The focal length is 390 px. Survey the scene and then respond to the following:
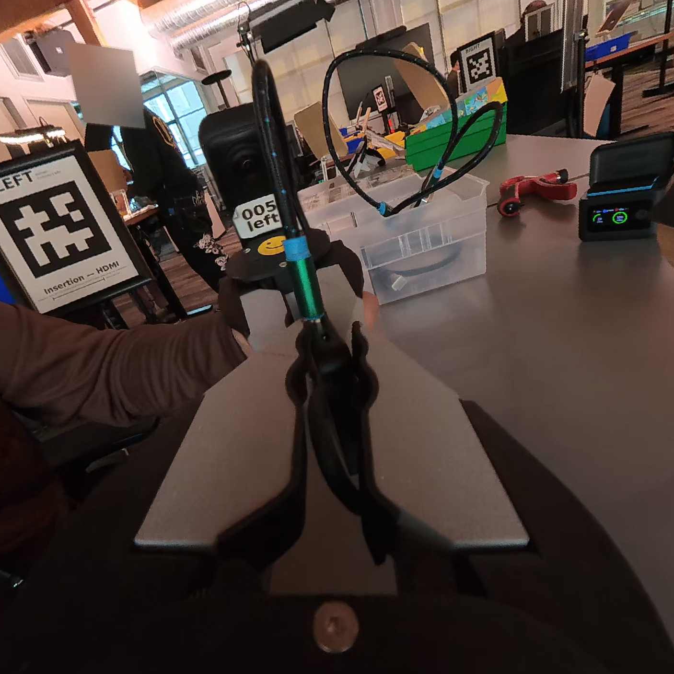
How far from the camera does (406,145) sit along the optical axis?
3.888 ft

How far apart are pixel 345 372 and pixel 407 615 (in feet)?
0.30

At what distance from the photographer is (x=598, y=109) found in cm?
336.7

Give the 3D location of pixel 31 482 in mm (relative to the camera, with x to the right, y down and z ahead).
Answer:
(-316, 153, 387)

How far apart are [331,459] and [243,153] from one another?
0.627 feet

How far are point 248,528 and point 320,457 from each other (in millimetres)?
58

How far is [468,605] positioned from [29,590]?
6.3 centimetres

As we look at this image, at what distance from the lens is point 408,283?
0.47 metres

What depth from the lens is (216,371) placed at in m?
0.38

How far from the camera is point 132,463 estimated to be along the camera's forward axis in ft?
0.25

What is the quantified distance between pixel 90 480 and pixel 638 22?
20.893 feet

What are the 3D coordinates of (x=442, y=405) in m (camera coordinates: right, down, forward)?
(0.025, 0.017, 0.093)

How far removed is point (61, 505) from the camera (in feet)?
1.32

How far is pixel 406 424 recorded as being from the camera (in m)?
0.09

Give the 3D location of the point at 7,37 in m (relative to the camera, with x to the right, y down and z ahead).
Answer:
(-3.618, -3.250, 4.426)

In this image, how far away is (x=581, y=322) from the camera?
1.085 feet

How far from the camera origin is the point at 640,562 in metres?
0.17
